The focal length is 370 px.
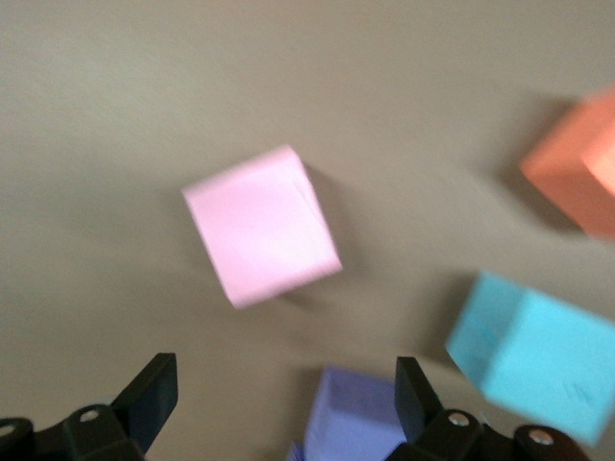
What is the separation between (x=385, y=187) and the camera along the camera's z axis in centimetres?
23.9

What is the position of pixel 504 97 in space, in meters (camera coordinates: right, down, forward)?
(0.121, -0.085, 0.230)

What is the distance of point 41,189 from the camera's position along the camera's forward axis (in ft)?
0.831

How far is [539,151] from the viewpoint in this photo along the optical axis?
231mm

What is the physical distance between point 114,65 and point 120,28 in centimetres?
2.4

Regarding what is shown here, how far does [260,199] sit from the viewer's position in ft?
0.612

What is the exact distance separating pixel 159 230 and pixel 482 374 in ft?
0.715

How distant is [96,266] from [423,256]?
22.2cm

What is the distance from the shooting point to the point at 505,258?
23.8cm

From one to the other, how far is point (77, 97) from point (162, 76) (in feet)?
0.198

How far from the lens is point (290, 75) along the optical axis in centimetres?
23.6

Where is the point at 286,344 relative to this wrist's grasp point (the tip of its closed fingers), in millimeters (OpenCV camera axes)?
(-6, 12, 88)

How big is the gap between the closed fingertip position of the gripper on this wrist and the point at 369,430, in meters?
0.065

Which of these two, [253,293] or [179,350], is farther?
[179,350]

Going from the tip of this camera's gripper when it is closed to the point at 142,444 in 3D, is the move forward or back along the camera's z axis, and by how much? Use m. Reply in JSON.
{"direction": "back", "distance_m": 0.046}

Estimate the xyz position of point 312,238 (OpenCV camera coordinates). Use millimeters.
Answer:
(1, 2, 186)

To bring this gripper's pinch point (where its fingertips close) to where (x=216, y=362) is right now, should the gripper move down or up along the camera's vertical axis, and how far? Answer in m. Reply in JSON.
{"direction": "down", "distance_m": 0.026}

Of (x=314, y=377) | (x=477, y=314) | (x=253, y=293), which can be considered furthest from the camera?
(x=314, y=377)

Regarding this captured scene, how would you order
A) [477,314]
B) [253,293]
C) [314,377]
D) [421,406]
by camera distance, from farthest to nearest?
[314,377]
[477,314]
[253,293]
[421,406]

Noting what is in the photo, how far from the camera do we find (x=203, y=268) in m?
0.251

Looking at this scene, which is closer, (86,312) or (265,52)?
(265,52)

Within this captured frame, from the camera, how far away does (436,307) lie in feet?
0.800

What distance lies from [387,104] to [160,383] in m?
0.198

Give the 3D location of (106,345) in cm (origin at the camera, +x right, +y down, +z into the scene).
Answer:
(-14.4, 7.8, 26.1)

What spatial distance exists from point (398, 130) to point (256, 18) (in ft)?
0.376

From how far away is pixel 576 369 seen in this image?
7.24 inches
